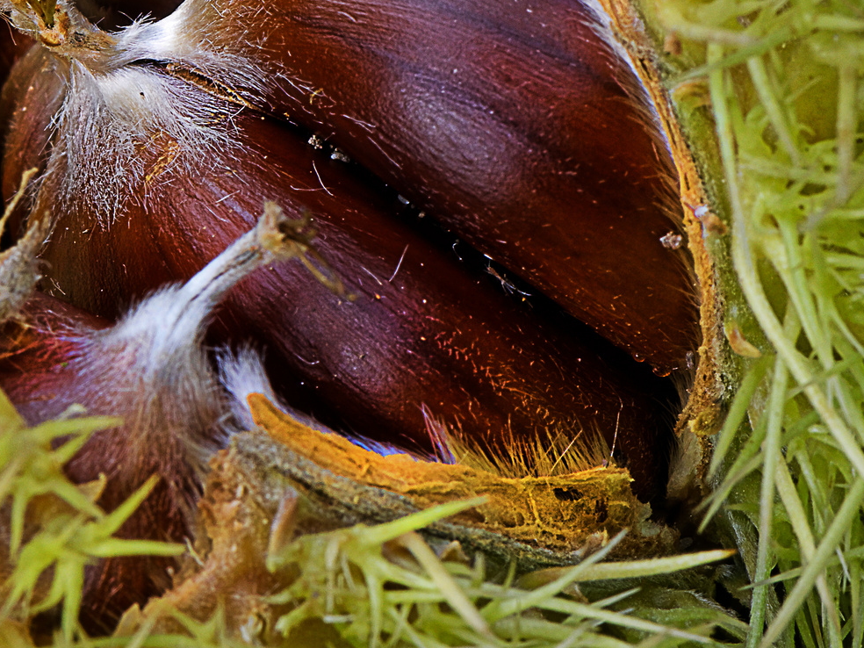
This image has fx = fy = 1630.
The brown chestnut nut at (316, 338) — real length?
approximately 2.7 centimeters

